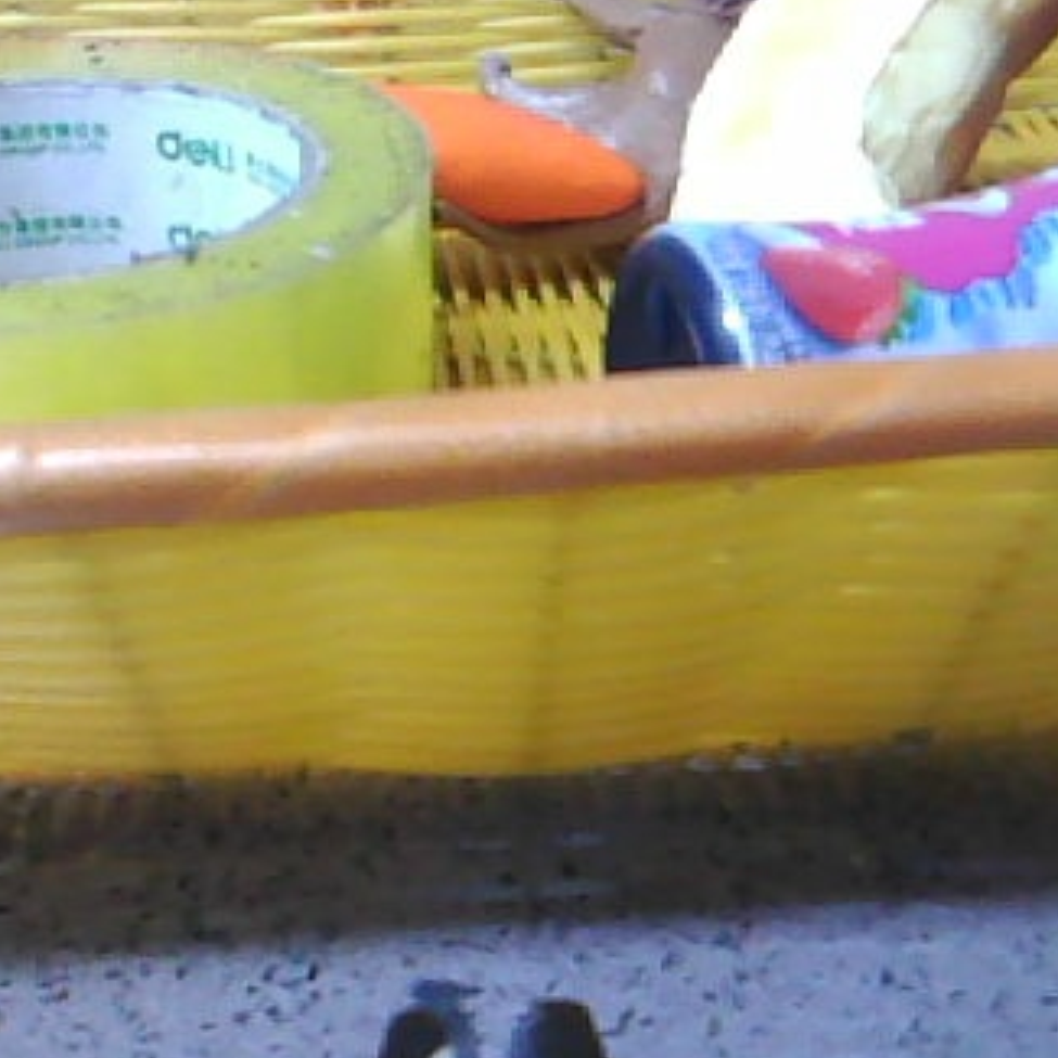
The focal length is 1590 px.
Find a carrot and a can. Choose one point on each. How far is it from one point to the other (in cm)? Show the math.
Carrot: at (512, 161), depth ≈ 29.9 cm
Can: at (948, 245), depth ≈ 20.1 cm
Gap in the image plane ≈ 6.8 cm
Depth gap = 29.9 − 20.1 = 9.8 cm
Straight-line distance = √(gap in the image plane² + depth gap²) = √(6.8² + 9.8²) = 11.9 cm
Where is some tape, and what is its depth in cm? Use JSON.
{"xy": [1, 232], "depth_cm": 26.1}
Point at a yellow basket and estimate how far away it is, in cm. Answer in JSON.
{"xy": [392, 623], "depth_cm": 15.3}
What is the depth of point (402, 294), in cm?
21.1
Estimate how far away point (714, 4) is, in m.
0.339
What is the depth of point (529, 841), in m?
0.192
